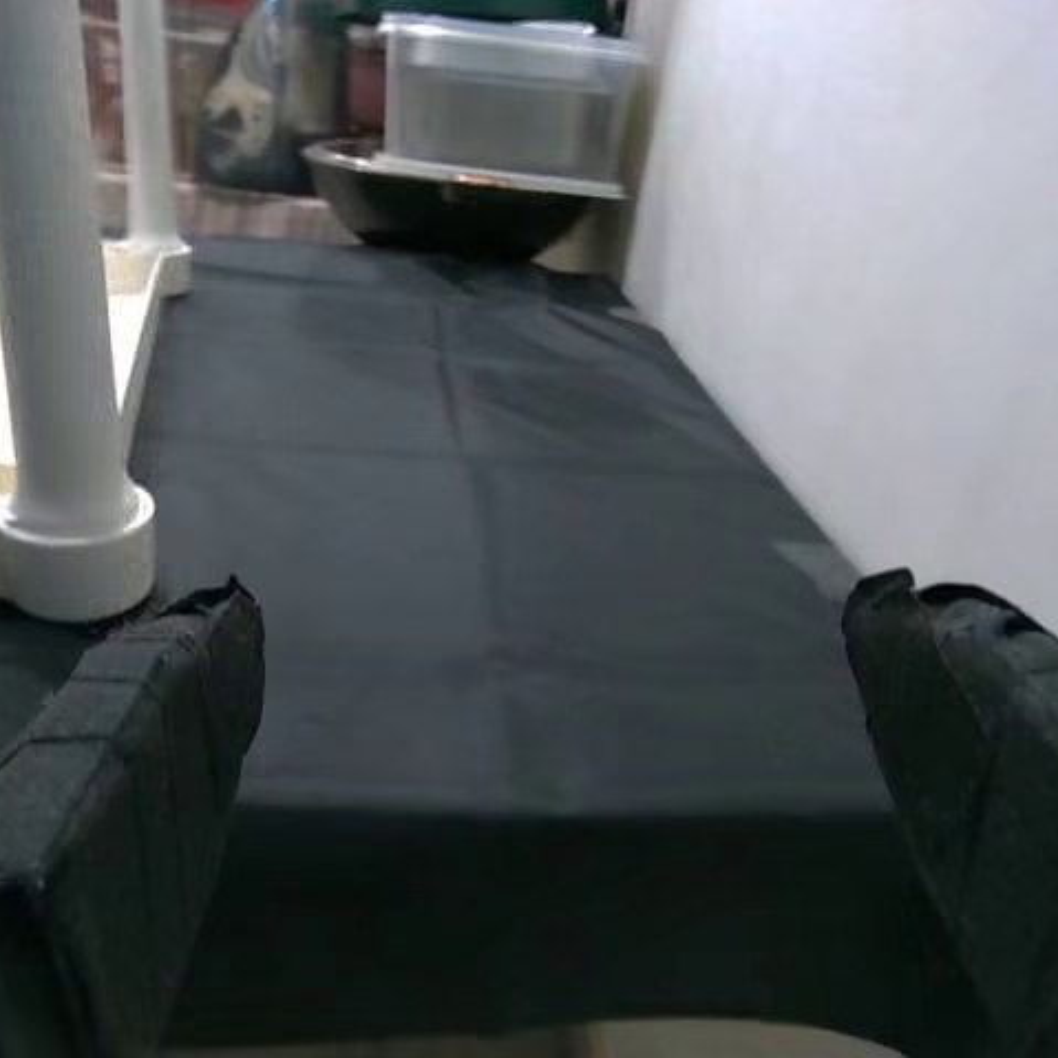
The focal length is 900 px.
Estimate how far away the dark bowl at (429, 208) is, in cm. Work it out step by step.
Actual size ≈ 29.4 cm
Edges: (314, 178), (556, 241)
Apparent size = √((556 − 314)² + (241 − 178)²) = 250 px
Depth = focal length × actual size / apparent size = 900 × 29.4 / 250 = 105.8 cm
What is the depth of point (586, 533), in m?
0.46
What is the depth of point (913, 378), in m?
0.46
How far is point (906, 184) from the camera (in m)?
0.49
